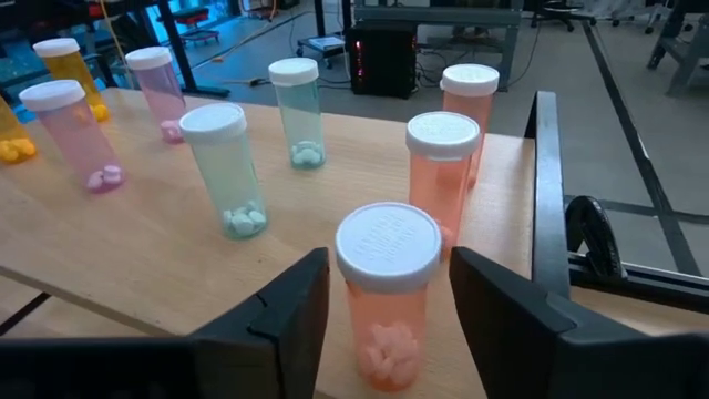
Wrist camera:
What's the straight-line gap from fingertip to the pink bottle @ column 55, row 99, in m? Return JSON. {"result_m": 0.196}
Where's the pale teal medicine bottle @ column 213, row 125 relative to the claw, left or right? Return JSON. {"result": "left"}
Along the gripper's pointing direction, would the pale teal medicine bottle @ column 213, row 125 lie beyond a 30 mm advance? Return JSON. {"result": true}
